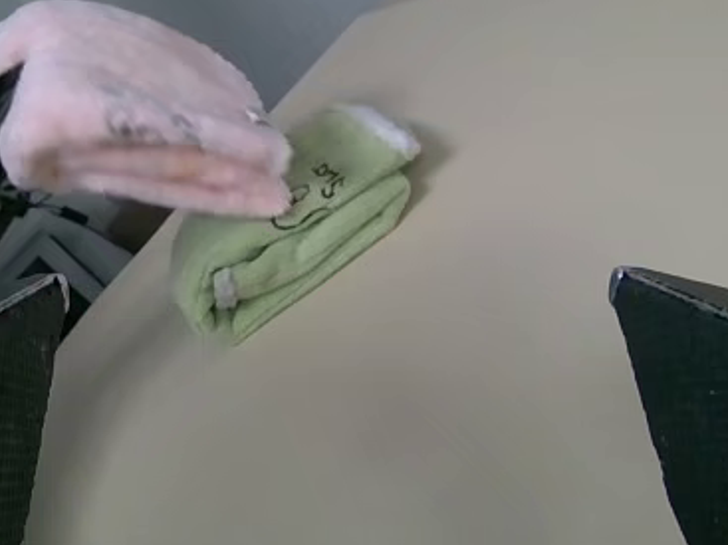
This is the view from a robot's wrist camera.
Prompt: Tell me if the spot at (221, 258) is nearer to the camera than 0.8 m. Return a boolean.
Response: true

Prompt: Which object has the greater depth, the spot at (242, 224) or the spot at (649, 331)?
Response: the spot at (242, 224)

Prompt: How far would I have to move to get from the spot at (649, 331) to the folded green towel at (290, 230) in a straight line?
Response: 0.362 m

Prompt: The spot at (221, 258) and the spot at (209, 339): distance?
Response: 0.065 m

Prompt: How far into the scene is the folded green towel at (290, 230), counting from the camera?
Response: 0.450 m

